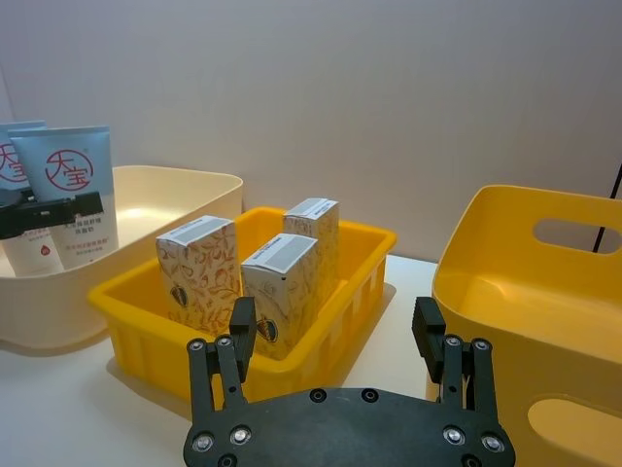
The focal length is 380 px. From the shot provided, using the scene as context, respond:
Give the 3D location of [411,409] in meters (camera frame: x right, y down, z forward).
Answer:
(0.029, 0.052, 0.113)

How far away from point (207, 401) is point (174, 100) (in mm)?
540

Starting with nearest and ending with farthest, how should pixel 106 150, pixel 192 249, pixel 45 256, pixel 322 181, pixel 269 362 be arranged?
pixel 269 362 < pixel 192 249 < pixel 106 150 < pixel 45 256 < pixel 322 181

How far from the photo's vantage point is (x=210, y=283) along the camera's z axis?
32.2 centimetres

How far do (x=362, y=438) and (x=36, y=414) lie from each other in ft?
0.906

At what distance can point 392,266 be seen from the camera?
1.606 ft

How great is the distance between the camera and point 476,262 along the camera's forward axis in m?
0.441

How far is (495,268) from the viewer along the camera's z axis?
444 mm

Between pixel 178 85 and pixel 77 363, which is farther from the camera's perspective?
pixel 178 85

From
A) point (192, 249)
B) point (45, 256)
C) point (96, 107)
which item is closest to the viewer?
point (192, 249)

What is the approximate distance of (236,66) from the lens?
512mm

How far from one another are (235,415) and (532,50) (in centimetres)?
43.6

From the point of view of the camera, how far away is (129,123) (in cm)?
62.3

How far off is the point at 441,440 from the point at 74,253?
0.378 meters

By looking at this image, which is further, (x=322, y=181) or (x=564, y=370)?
(x=322, y=181)

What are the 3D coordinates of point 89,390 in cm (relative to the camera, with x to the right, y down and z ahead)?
(-17.1, 12.1, 29.0)

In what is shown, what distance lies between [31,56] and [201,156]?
371mm

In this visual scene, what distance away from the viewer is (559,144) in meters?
0.402

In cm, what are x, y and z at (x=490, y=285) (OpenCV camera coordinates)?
(20.6, 6.1, 44.2)

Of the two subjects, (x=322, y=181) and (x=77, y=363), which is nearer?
(x=77, y=363)

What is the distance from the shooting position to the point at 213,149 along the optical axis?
22.72 inches

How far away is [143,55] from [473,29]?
1.494 ft

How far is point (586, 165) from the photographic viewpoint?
0.399 meters
